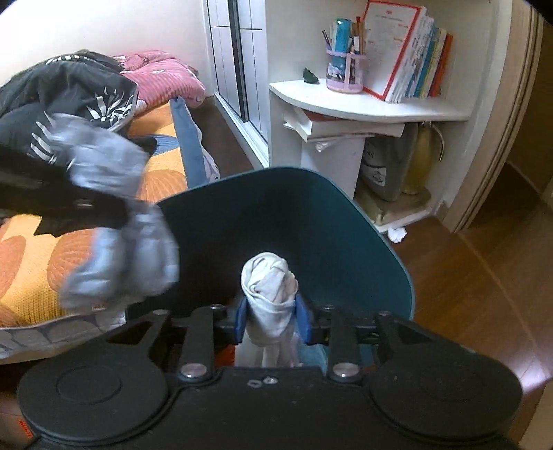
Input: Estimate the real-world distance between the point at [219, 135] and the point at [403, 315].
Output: 129.9 cm
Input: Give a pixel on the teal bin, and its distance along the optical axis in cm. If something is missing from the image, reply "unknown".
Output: [311, 221], 31.8 cm
